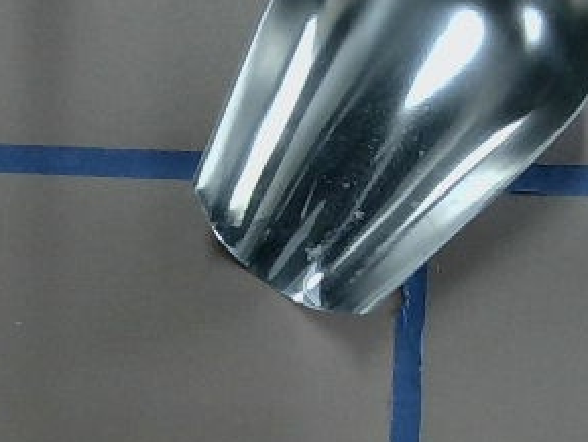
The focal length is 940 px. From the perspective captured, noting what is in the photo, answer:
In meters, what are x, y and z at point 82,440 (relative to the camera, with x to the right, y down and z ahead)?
(-0.072, 0.075, 0.319)

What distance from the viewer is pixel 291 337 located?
31.5cm

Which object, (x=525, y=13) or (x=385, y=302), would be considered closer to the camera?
(x=525, y=13)

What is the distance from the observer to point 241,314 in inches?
12.49

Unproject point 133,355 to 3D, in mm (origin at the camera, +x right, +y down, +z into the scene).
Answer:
(-55, 46, 320)

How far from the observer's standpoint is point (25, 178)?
0.326 m

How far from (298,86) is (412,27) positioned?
0.039 m

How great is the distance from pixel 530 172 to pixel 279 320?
0.318 feet

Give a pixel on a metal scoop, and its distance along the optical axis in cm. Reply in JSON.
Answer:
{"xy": [409, 64], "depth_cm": 29.2}

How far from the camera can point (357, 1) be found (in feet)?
0.955

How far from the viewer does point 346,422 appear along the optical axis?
312mm

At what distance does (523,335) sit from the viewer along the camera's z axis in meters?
0.309

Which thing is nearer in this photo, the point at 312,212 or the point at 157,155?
the point at 312,212

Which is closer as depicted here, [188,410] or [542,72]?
[542,72]

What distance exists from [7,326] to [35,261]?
25 millimetres

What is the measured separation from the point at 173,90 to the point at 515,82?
0.375ft

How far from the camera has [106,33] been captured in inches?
12.86

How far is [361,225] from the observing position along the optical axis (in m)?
0.297
